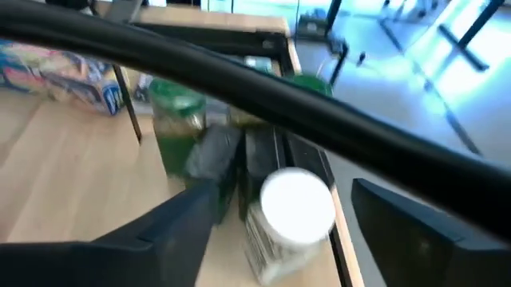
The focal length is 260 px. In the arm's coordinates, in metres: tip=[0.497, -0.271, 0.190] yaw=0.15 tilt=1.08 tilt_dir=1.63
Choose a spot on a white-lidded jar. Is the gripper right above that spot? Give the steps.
White-lidded jar: pixel (291, 214)
Going straight down, the gripper lands at: (264, 234)
Offset right in the picture: about 0.016 m
Offset up in the picture: about 0.010 m
Picture right, in the arm's axes = (cos(yaw), sin(yaw)) = (cos(0.15), sin(0.15)) = (0.989, 0.149)
Picture up, in the arm's axes = (-sin(yaw), cos(yaw)) = (-0.149, 0.989)
Move = offset right * picture right + offset up * picture up = 0.016 * (0.989, 0.149) + 0.010 * (-0.149, 0.989) = (0.014, 0.012) m
Goal = tip + move = (0.497, -0.271) + (0.014, 0.012) = (0.511, -0.259) m
Length of the move = sqrt(0.014^2 + 0.012^2) = 0.018 m
Lined up (within 0.02 m)? 0.018 < 0.02, so yes
